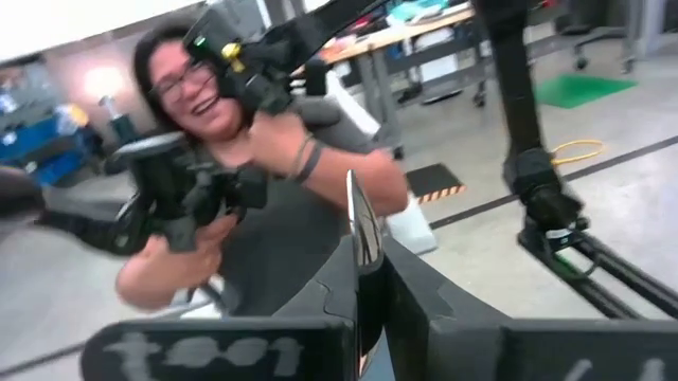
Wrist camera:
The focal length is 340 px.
dist the surface at column 38, row 156 to the surface at column 568, row 98?
1. 6.46 metres
2. 3.14 metres
=> 1
Which one is farther, camera-wise: the surface at column 317, row 23 or the surface at column 568, row 98?
1. the surface at column 568, row 98
2. the surface at column 317, row 23
=> 1
Could you estimate how far the surface at column 596, row 137 is from the camera?
1. 1.39 metres
2. 2.46 metres
3. 4.34 metres
=> 2
Which has the lower depth value, the surface at column 487, row 145 or the surface at column 38, row 156?
1. the surface at column 487, row 145
2. the surface at column 38, row 156
=> 1
